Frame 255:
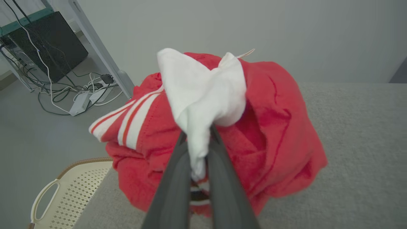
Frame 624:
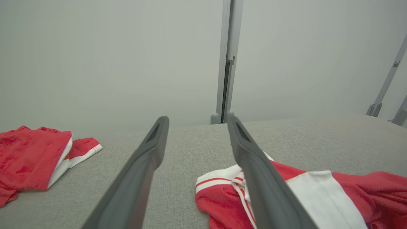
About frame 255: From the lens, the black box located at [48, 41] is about 119 centimetres away.
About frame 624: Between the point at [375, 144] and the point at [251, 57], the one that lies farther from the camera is the point at [251, 57].
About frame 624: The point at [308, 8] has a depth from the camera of 62 centimetres.
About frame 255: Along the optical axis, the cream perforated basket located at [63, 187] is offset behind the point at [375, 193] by 35 centimetres.
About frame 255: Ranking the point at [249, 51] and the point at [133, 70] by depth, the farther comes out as the point at [133, 70].
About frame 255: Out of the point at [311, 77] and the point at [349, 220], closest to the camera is the point at [349, 220].
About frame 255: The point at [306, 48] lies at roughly 43 centimetres from the camera.
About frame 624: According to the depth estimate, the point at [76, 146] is 31 centimetres from the camera.
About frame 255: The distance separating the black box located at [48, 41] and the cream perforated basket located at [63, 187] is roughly 142 centimetres.
